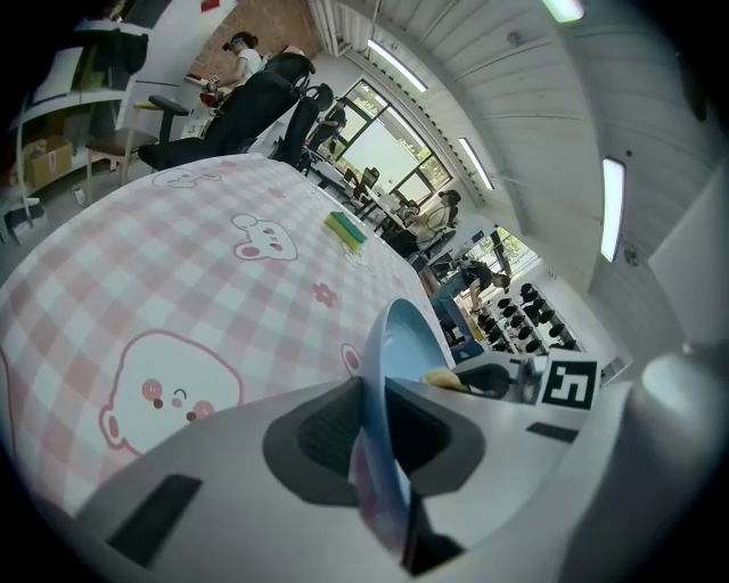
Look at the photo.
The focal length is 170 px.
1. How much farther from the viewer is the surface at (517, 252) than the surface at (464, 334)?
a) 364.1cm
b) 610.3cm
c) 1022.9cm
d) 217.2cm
d
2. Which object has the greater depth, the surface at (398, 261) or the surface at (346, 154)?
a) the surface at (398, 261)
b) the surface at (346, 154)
b
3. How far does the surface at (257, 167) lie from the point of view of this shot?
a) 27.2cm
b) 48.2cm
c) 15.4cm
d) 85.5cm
a
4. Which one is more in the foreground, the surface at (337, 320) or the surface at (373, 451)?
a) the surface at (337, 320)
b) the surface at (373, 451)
b
